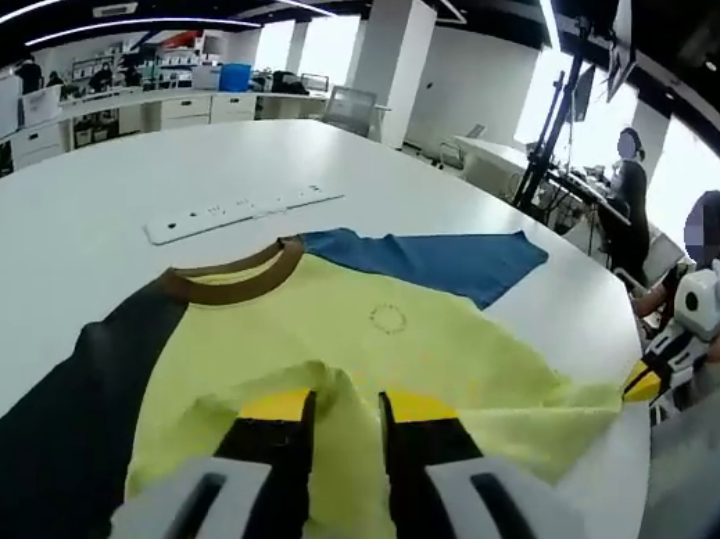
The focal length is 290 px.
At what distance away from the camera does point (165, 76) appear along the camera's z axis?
3566 mm

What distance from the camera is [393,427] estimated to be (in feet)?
0.28

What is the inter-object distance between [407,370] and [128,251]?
0.29m

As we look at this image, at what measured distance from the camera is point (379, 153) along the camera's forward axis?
73.2 centimetres

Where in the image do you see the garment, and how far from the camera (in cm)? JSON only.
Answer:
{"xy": [414, 331], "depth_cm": 24.0}

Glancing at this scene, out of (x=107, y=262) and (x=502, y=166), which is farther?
(x=502, y=166)

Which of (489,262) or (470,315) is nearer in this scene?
(470,315)

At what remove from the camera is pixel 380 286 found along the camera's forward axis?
0.911 feet

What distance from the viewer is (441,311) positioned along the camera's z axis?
267mm

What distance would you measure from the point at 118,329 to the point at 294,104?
2938 mm

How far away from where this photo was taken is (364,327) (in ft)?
0.76

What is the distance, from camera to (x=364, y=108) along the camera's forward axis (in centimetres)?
251.6

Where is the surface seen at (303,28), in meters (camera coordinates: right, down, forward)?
(-1.076, -4.943, 4.383)

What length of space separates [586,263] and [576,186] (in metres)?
0.30

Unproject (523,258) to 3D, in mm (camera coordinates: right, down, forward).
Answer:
(266, -18, 421)

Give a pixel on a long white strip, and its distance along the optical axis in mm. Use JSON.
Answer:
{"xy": [239, 212], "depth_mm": 337}

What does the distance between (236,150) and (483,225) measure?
1.679 ft

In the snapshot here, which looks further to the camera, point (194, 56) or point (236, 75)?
point (194, 56)

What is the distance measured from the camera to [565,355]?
26.6 centimetres

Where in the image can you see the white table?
(53, 248)
